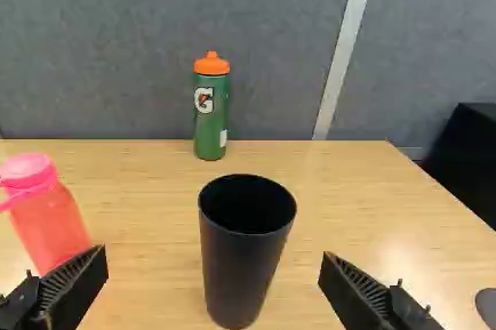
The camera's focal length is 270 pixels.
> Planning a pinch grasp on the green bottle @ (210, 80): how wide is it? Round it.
0.06 m.
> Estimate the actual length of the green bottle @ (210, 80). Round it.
0.22 m.
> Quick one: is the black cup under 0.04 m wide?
Nope.
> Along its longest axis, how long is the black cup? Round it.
0.17 m.
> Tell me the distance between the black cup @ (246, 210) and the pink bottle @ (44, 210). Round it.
0.21 m.
